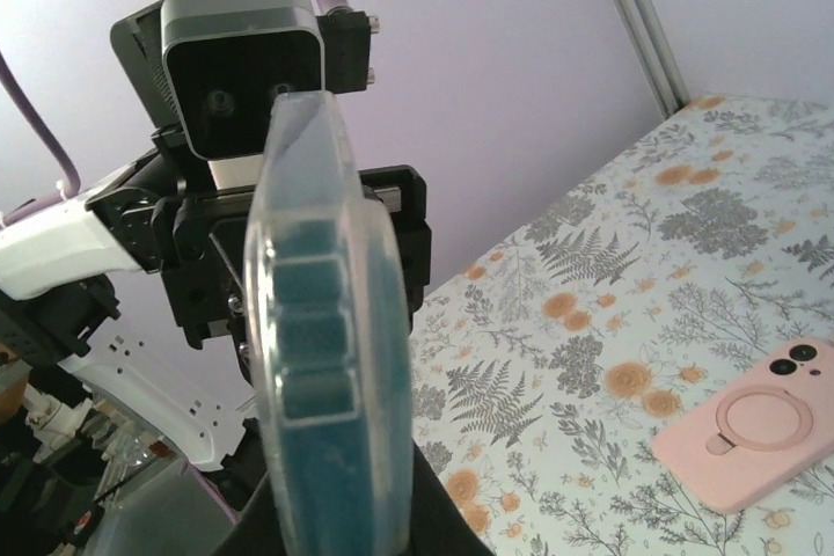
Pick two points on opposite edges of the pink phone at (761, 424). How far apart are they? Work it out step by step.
Actual size ≈ 7.9 cm
Edge pixels: (732, 382), (795, 474)
Apparent size = √((795 − 732)² + (474 − 382)²) = 112 px
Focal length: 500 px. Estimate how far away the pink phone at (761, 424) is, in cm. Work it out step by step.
Distance = focal length × actual size / apparent size = 500 × 7.9 / 112 = 35.3 cm
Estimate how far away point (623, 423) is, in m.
0.45
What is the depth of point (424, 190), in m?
0.19
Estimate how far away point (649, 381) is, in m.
0.46
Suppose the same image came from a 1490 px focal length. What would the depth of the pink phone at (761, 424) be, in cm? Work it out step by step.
Distance = focal length × actual size / apparent size = 1490 × 7.9 / 112 = 105.1 cm
